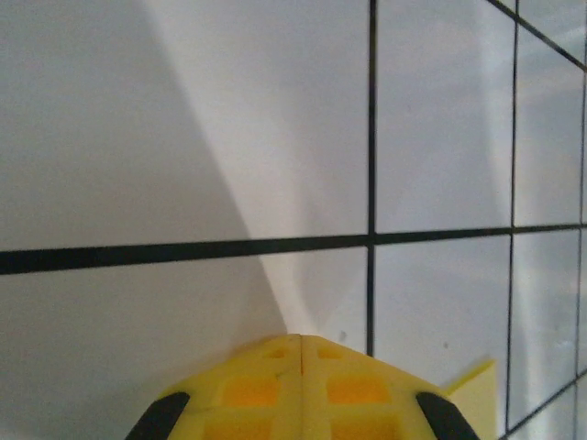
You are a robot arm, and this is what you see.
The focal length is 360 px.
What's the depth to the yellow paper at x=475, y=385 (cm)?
15.4 cm.
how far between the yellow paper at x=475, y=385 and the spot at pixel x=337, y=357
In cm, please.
11.1 cm.
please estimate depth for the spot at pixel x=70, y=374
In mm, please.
66 mm.
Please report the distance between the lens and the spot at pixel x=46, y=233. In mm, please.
63 mm.
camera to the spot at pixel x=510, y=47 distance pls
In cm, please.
16.6 cm.
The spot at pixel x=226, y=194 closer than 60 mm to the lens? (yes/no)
No.
